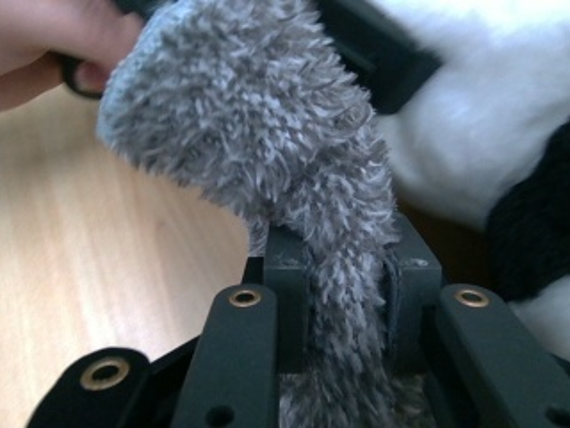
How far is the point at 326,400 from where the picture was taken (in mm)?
81

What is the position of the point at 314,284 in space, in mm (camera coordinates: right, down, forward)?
(6, 15, 83)

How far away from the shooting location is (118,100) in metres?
0.08

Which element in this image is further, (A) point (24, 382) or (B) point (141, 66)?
(A) point (24, 382)

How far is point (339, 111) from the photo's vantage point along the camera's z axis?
0.08 meters

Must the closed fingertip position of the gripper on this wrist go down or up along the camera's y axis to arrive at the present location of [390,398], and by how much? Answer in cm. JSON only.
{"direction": "down", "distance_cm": 3.2}

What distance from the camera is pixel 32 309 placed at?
0.596 feet

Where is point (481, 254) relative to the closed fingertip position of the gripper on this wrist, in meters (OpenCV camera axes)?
(0.066, 0.010, 0.042)

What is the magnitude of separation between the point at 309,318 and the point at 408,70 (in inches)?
2.85

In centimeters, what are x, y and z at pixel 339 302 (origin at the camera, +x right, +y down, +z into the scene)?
(1.1, 1.8, 7.9)

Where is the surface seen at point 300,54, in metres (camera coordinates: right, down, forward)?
(0.003, -0.034, 0.082)

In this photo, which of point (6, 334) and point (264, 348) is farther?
point (6, 334)

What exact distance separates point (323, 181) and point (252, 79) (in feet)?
0.09

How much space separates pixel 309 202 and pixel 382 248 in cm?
1.9

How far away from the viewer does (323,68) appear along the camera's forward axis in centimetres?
8.3

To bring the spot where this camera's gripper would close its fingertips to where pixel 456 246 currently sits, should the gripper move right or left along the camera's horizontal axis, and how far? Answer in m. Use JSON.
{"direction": "right", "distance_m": 0.057}

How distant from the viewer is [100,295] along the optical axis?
0.18 m

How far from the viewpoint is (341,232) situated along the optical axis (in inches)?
3.23

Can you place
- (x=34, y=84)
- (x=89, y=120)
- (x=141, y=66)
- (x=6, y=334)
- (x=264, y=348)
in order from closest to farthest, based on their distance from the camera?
(x=264, y=348), (x=141, y=66), (x=34, y=84), (x=6, y=334), (x=89, y=120)

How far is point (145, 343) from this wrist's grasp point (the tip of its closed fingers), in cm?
10.2

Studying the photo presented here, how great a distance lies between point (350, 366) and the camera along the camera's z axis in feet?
0.26

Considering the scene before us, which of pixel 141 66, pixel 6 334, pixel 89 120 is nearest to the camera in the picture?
pixel 141 66

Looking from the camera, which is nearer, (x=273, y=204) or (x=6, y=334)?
(x=273, y=204)

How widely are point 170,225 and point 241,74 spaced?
118 millimetres

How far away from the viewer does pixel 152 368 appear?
0.06 m

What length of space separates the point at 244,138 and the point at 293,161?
0.038 feet

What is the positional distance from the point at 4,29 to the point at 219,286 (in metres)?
0.11
